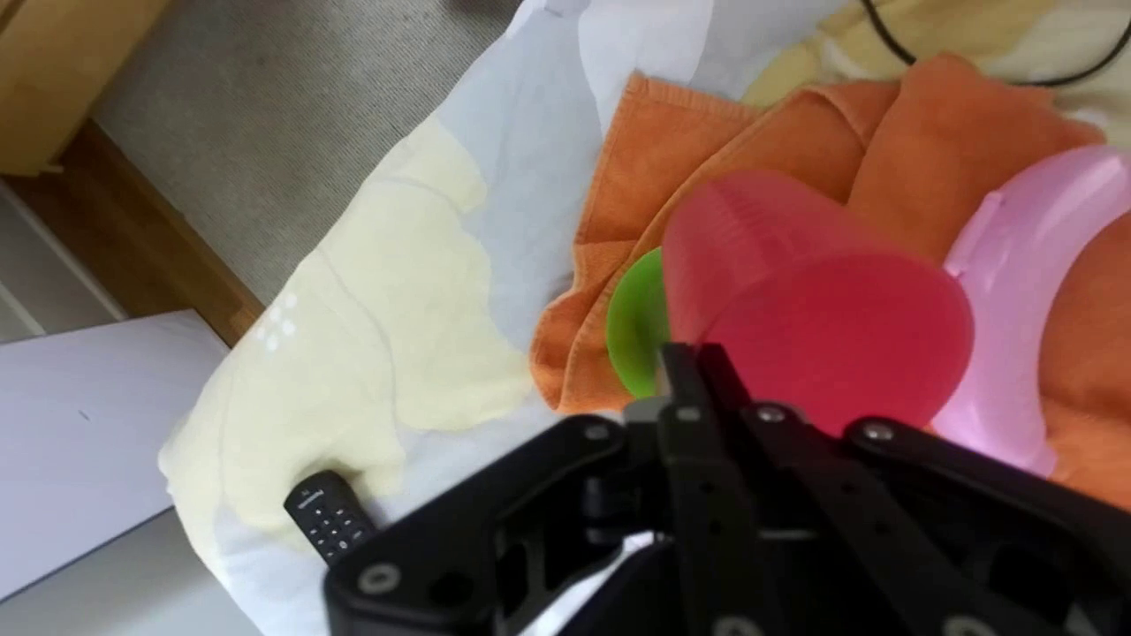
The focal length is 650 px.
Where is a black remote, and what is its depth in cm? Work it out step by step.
Location: (323, 506)
Edges: (303, 532), (355, 496)
Apparent size = sqrt((355 - 303)**2 + (532 - 496)**2) = 63 px
Physical size ~ 5.0 cm
Distance = focal length * physical size / apparent size = 650 * 5.0 / 63 = 51.6 cm
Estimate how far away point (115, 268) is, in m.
1.33
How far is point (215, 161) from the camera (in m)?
1.28
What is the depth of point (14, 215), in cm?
126.9
